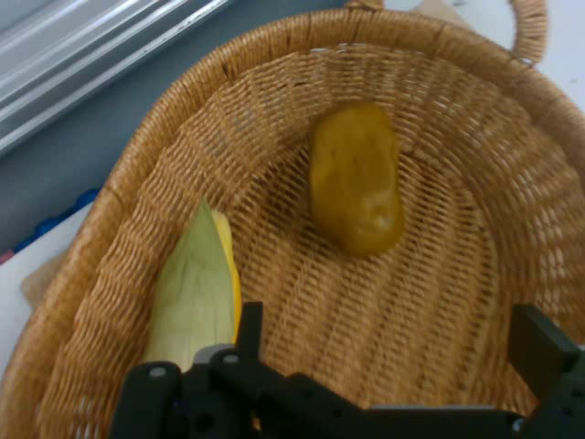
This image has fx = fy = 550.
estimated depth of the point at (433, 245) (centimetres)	34.4
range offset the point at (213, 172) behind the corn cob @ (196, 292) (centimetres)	6.4
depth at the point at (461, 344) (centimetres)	32.3
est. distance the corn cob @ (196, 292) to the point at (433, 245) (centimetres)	15.1
